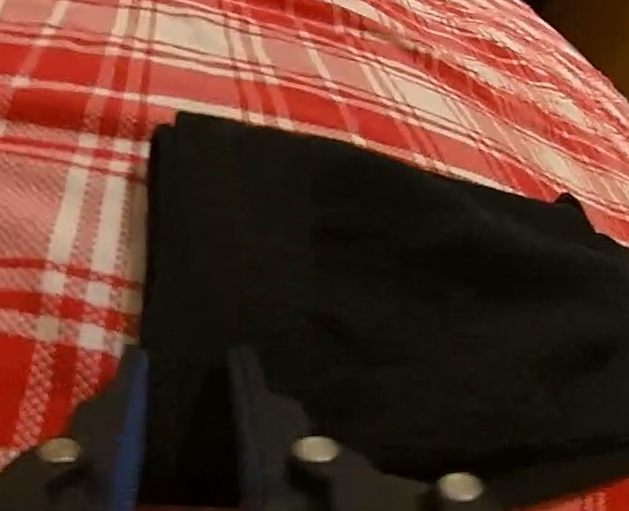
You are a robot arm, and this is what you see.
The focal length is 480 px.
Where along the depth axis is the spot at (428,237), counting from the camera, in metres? about 0.169 metres
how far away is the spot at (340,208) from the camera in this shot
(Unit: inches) about 6.3 inches
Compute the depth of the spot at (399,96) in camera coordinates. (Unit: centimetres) about 30.3 centimetres
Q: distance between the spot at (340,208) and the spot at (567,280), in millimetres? about 120 millimetres
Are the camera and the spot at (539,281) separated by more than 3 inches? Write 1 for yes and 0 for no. 1
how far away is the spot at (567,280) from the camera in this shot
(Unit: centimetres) about 19.9 centimetres
